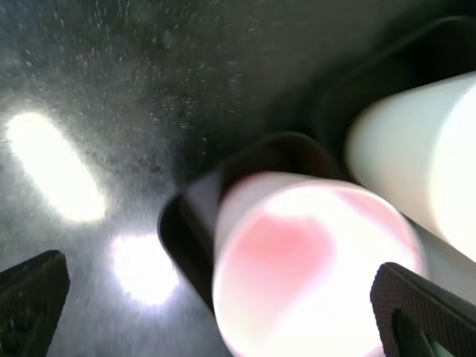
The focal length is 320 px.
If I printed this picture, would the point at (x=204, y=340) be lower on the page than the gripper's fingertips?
Yes.
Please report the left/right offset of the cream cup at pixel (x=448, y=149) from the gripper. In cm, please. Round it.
Looks like 9cm right.
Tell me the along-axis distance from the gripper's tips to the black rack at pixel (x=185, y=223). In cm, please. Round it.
The black rack at pixel (x=185, y=223): 9cm.
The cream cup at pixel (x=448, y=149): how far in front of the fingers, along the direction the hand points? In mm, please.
About 43mm, forward only.
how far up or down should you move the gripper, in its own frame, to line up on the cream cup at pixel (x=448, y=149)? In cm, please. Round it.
Move 3cm up.
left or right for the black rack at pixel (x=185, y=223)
Left, that's it.
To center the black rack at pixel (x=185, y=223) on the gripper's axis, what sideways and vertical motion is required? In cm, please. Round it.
Shift 2cm left and 3cm down.
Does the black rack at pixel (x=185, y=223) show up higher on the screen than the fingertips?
Yes.
